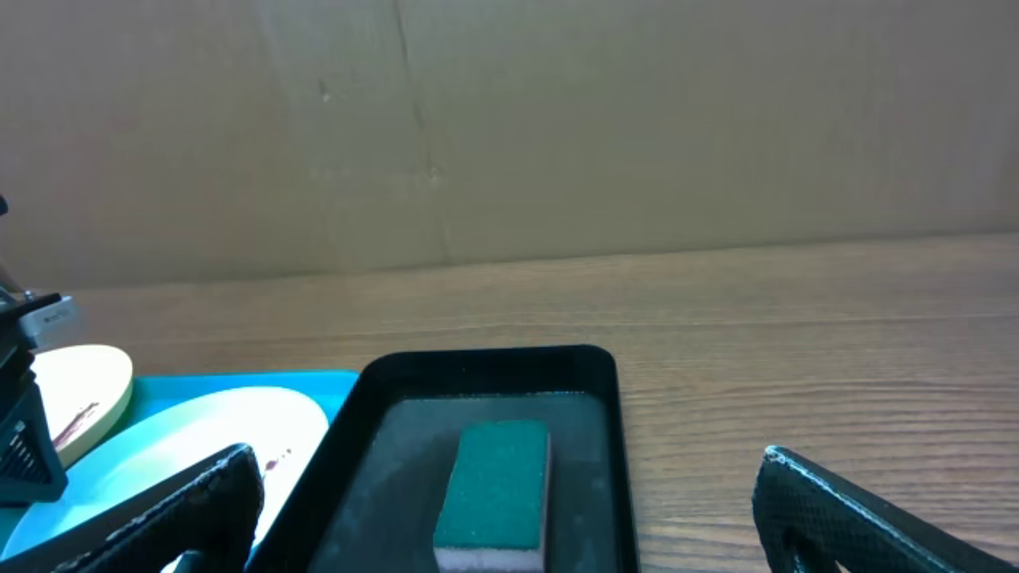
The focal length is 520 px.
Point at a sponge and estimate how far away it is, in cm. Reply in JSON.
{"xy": [489, 527], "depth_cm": 26.2}
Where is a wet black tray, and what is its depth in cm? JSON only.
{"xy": [355, 522], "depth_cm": 31.3}
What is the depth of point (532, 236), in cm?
61.9
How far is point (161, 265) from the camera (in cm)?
72.0
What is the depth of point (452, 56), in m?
0.529
